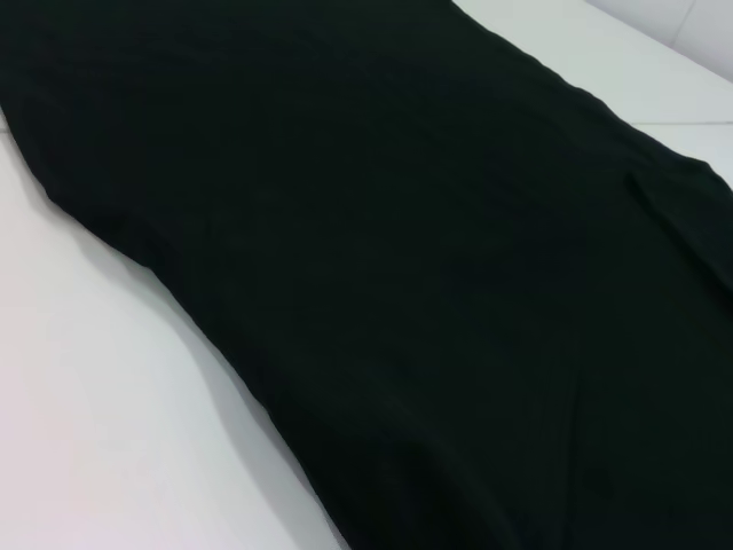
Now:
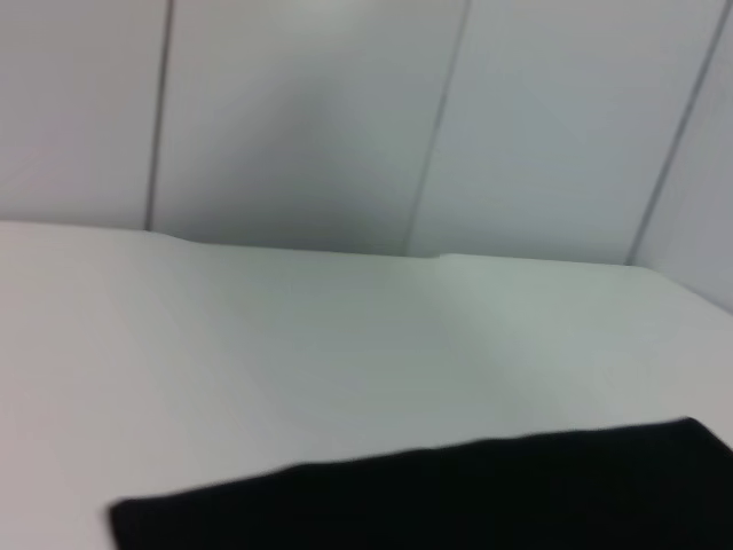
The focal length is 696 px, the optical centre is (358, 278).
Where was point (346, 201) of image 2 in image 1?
out of view
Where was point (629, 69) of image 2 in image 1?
out of view
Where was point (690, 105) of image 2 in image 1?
out of view
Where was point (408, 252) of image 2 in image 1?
out of view
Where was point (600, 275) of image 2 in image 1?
out of view
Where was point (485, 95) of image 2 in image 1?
out of view
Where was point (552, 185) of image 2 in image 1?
out of view
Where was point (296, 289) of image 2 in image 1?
out of view
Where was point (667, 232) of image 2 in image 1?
out of view
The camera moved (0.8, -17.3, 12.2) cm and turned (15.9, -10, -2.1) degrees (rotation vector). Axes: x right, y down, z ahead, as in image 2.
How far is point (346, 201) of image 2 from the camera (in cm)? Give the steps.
Match in image 1: out of view, so can't triangulate
Depth ≈ 86.3 cm
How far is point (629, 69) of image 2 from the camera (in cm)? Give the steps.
Match in image 1: out of view, so can't triangulate
Depth ≈ 94.1 cm
